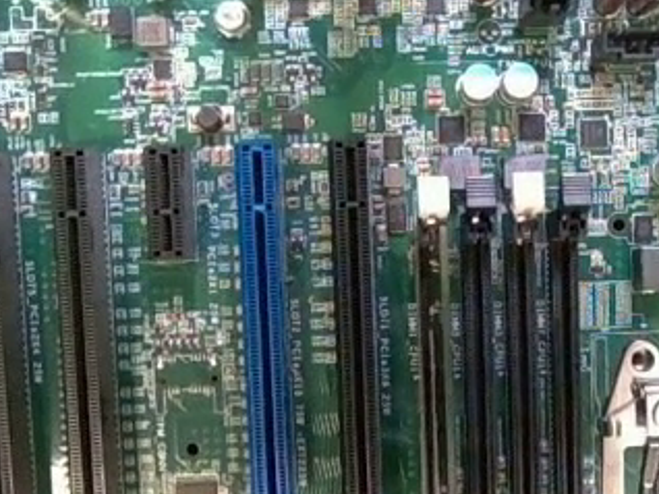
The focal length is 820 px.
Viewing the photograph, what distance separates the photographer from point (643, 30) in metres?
0.180

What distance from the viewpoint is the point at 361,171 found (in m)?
0.188

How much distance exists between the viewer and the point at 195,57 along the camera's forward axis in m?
0.197

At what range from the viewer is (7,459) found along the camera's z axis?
0.187m

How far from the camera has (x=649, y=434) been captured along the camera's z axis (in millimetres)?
183

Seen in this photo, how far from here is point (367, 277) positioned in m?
0.188

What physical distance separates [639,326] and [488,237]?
0.143ft

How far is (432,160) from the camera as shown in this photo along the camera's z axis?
19.3 cm

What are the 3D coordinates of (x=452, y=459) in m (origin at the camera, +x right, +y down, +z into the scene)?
(0.029, 0.050, 0.187)

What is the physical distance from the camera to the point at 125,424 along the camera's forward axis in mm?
196

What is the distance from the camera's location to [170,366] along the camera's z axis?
0.195 meters

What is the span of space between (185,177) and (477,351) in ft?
0.256

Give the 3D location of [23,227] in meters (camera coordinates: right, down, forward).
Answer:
(-0.070, -0.004, 0.198)

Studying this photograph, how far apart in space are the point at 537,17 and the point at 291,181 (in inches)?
2.65

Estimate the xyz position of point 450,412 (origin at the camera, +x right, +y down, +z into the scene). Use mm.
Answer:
(29, 39, 188)

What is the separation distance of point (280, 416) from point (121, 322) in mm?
44

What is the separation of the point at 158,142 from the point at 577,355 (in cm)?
10.9

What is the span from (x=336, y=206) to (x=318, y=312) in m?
0.026
